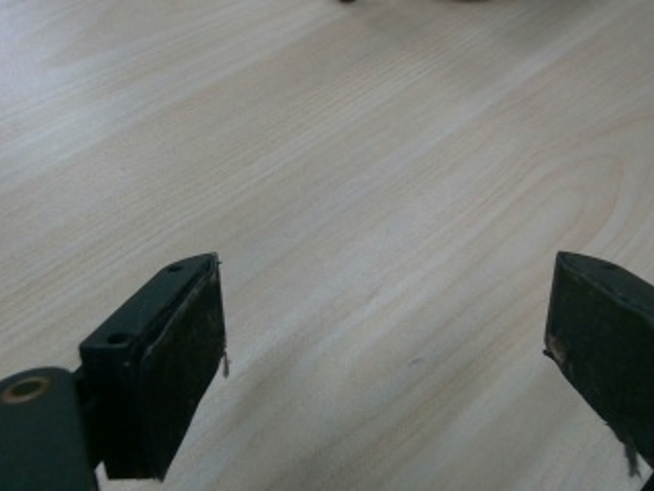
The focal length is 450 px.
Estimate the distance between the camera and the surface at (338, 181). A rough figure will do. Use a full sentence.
The surface at (338, 181) appears at a camera distance of 15 cm.

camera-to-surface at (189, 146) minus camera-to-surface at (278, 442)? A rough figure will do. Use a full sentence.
The offset in depth of the surface at (189, 146) relative to the surface at (278, 442) is 5 cm.

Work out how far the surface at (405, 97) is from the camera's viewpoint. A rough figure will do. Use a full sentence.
Looking through the camera, the surface at (405, 97) is about 17 cm away.

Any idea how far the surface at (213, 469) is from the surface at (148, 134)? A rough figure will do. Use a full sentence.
distance from the surface at (213, 469) to the surface at (148, 134) is roughly 12 cm

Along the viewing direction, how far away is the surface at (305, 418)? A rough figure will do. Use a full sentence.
The surface at (305, 418) appears at a camera distance of 11 cm.

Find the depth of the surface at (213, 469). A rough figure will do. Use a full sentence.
From the lens, the surface at (213, 469) is about 11 cm away.

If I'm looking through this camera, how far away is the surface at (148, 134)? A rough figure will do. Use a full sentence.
Relative to the camera, the surface at (148, 134) sits at a depth of 17 cm.

